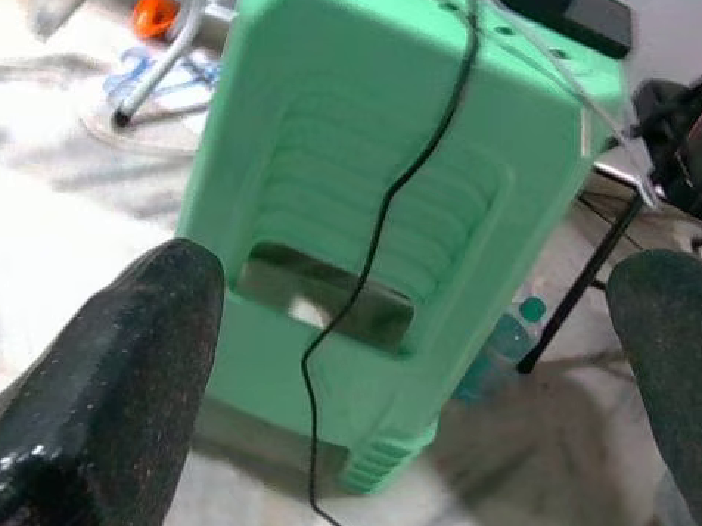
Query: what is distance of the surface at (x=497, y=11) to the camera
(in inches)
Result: 15.8 inches
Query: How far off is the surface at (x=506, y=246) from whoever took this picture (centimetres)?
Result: 45.1 centimetres
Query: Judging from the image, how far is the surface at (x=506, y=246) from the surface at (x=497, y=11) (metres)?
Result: 0.171 metres
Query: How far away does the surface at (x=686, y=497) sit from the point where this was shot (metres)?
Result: 0.082 metres
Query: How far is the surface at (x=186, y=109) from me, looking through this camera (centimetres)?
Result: 110.7 centimetres
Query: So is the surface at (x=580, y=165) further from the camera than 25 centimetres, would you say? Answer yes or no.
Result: yes
